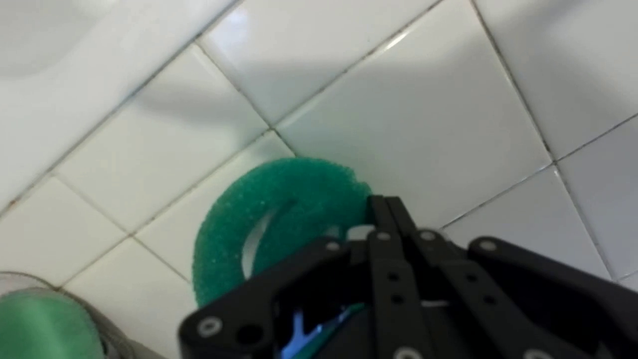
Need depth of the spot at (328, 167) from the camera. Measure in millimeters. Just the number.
168
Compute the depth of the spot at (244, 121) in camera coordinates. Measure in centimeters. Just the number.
18.8
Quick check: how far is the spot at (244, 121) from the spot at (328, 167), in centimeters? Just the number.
5.3
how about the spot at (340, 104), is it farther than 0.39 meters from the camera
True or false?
false
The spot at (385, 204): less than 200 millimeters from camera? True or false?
true
